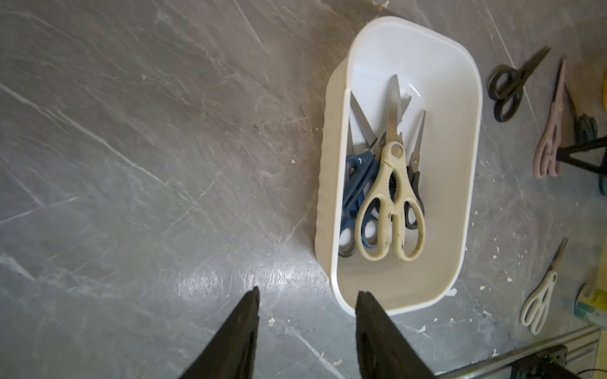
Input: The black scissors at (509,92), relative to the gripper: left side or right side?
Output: right
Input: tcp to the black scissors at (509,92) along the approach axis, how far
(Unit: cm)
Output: 28.8cm
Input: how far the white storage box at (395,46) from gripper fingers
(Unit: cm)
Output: 22.0cm
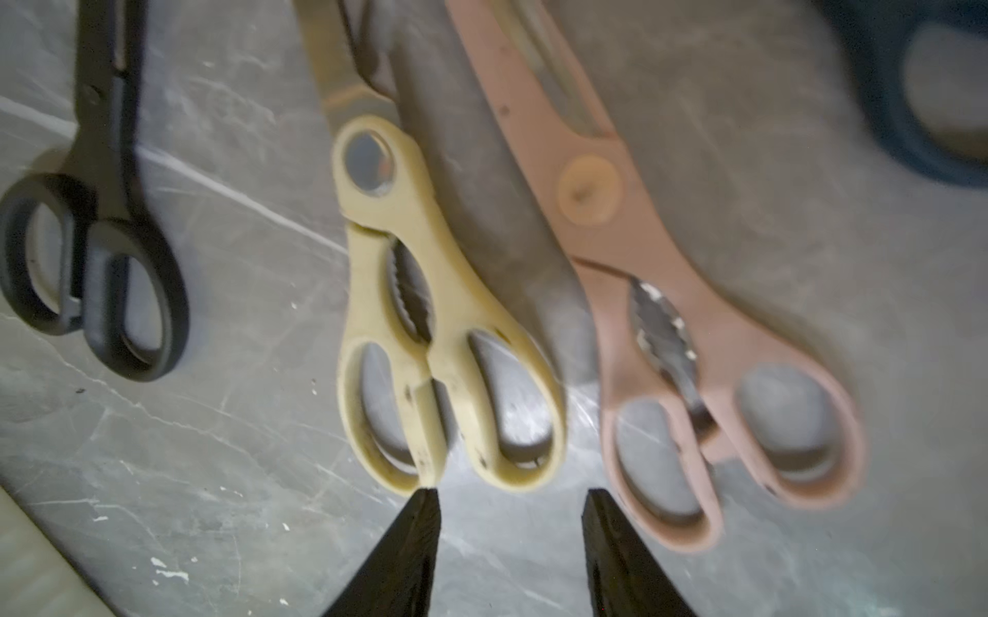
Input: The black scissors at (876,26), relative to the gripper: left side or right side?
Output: right
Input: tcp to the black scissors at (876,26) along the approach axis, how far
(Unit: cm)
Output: 3.0cm
